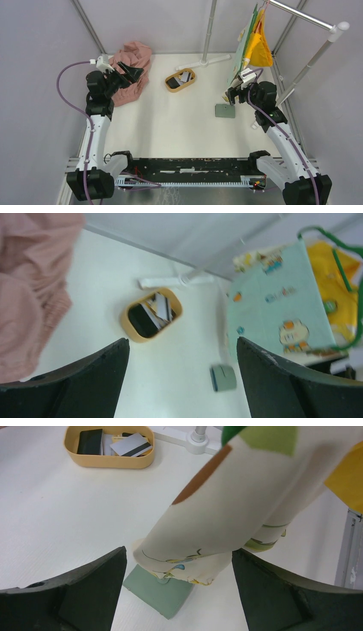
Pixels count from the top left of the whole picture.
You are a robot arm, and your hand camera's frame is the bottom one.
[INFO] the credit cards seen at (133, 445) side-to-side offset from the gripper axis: 11.0 centimeters to the left
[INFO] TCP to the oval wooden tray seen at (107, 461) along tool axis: 28.6 centimeters
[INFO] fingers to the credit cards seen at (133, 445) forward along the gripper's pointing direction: 34.2 centimeters
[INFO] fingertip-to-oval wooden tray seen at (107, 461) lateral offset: 15.8 centimeters to the left
